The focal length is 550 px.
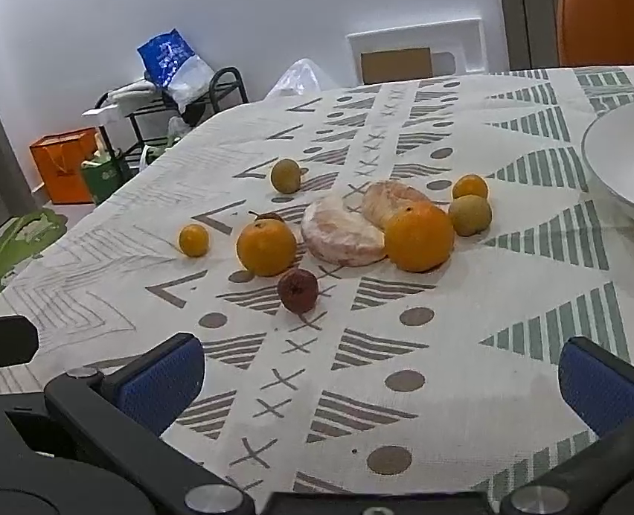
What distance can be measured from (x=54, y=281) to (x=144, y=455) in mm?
413

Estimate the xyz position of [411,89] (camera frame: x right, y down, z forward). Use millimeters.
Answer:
(105, -188, 599)

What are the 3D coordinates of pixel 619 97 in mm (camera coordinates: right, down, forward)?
(279, -145, 445)

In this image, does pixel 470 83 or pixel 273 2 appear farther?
pixel 273 2

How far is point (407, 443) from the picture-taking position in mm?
229

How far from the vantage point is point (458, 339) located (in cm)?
27.4

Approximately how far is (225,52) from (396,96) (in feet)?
5.257

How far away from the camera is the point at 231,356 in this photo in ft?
1.011

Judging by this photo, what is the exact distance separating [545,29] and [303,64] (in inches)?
32.00

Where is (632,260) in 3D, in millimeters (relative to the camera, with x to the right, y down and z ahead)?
(178, 5, 280)

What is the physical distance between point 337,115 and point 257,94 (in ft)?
5.152

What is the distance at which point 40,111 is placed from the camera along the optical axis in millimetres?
2528

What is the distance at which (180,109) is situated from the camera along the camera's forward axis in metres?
1.933

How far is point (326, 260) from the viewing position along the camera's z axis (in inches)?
14.13

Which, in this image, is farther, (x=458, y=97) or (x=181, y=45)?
(x=181, y=45)

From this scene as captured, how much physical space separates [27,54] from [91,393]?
9.377 ft

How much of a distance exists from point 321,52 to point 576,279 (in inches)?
69.54

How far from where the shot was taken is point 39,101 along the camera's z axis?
2.499 meters

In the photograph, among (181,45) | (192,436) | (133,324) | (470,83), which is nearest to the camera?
(192,436)

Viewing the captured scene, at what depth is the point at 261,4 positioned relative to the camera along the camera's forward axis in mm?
1849

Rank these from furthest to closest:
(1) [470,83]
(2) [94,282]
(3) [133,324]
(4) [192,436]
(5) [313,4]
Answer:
(5) [313,4] → (1) [470,83] → (2) [94,282] → (3) [133,324] → (4) [192,436]

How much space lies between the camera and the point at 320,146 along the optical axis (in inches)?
20.47

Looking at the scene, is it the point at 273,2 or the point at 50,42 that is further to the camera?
the point at 50,42
